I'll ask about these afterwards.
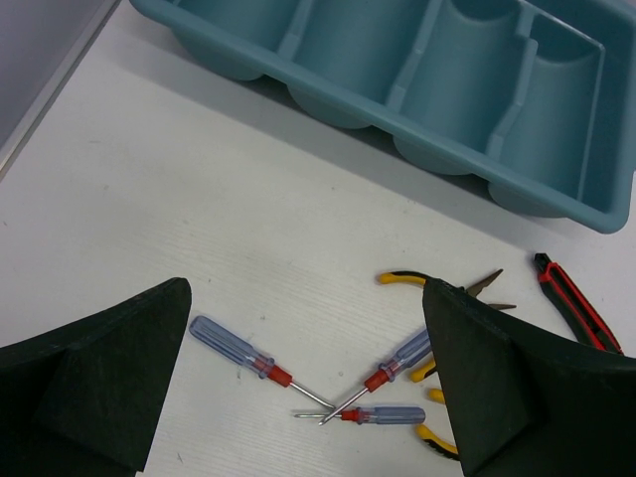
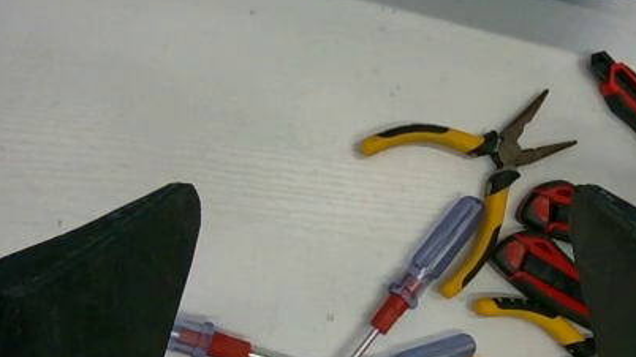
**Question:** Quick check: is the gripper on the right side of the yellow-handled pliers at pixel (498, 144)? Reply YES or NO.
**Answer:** NO

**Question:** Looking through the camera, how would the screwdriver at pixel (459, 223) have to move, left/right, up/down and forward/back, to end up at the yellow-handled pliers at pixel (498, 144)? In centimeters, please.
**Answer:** right 2.8, up 4.8 and forward 2.6

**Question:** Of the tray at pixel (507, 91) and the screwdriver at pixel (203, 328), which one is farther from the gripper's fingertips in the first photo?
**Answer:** tray

